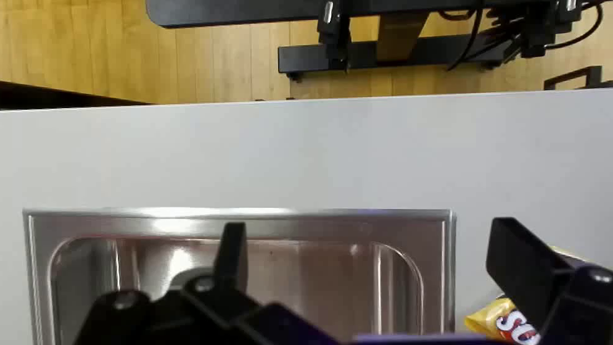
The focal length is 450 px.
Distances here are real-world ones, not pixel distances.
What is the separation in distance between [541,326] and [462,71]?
1.253m

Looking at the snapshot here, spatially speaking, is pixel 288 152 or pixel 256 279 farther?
pixel 256 279

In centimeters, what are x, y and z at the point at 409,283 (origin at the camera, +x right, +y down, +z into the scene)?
(10.5, 11.4, 46.3)

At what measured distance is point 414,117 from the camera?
44.8cm

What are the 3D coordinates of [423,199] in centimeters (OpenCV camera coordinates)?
(11.4, 2.6, 45.0)

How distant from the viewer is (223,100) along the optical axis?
1.375 meters

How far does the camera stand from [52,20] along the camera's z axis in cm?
144.5

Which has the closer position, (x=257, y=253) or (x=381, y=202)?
(x=381, y=202)

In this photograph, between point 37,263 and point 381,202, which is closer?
point 381,202

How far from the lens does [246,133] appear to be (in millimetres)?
471

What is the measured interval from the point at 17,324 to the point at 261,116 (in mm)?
390

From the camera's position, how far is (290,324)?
0.091 m

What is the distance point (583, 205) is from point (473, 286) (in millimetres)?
124

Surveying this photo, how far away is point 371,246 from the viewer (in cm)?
49.1

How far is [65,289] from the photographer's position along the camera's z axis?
0.527 metres

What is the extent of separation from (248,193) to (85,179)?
0.190m

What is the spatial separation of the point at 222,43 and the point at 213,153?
98.0 cm

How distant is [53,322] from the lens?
509mm

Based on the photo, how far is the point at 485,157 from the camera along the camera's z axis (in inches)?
17.37

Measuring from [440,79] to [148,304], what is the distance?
128.9cm

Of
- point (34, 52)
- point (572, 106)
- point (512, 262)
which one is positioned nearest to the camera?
point (512, 262)

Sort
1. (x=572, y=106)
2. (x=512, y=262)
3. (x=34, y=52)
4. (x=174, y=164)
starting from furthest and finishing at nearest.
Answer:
1. (x=34, y=52)
2. (x=174, y=164)
3. (x=572, y=106)
4. (x=512, y=262)

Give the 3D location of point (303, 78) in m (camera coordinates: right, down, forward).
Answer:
(-0.010, -0.274, 1.343)
